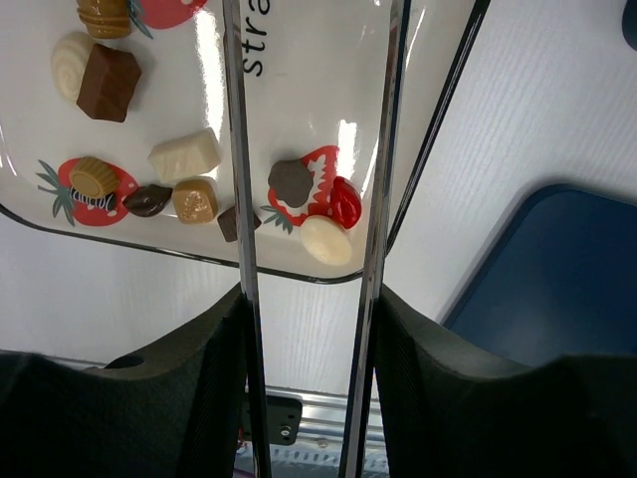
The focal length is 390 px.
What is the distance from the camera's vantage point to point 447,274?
284 mm

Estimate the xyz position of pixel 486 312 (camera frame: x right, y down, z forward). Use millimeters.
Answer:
(129, 55, 302)

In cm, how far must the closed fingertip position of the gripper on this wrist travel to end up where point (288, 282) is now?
14.5

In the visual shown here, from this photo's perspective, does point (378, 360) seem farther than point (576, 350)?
No

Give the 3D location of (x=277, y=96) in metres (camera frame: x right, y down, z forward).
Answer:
(-0.023, -0.079, 0.214)

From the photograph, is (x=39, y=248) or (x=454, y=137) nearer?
(x=454, y=137)

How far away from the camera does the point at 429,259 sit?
0.908 feet

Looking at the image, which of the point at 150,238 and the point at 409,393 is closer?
the point at 409,393

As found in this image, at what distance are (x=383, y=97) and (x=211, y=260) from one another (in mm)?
151

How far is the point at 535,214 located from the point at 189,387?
249 millimetres

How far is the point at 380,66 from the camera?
0.203 metres

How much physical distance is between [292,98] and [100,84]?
0.317ft

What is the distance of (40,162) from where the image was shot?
0.240 m

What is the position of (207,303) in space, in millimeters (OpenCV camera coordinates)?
(-88, 49, 308)

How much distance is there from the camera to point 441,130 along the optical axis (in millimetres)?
225

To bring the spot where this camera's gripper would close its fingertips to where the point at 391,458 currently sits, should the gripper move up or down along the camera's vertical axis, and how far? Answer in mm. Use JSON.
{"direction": "down", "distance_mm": 38}

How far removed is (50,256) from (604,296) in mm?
415

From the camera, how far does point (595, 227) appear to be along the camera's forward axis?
257mm

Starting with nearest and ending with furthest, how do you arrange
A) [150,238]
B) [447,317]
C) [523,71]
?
[523,71]
[150,238]
[447,317]

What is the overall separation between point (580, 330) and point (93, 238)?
372mm

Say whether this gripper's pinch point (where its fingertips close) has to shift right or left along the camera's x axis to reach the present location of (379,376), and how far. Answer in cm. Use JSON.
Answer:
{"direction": "right", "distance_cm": 2.1}

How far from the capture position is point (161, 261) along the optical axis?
0.935 ft

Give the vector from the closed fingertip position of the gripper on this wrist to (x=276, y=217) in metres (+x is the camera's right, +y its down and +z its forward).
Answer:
(-0.025, -0.034, 0.108)

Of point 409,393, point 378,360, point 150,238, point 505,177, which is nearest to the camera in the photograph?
point 409,393

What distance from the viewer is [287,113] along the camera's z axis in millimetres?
219

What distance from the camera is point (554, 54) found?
0.657 feet

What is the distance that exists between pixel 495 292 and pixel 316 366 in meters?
0.164
